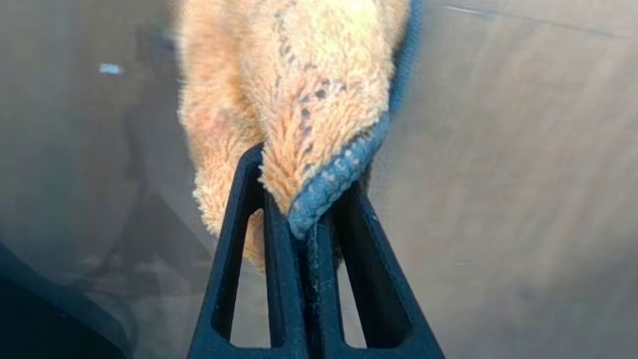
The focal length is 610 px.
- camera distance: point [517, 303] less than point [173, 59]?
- no
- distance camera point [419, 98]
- 45.9 centimetres
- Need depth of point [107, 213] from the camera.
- 49.4 centimetres
